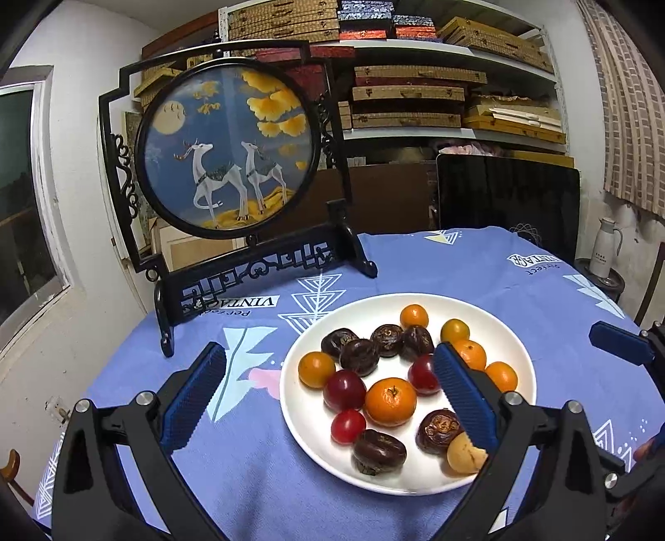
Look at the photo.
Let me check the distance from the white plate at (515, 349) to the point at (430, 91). 114cm
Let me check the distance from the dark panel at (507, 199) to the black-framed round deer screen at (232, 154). 119cm
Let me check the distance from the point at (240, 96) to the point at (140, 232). 126cm
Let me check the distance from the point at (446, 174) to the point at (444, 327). 95cm
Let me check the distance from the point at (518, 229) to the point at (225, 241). 145cm
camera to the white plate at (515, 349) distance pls 21cm
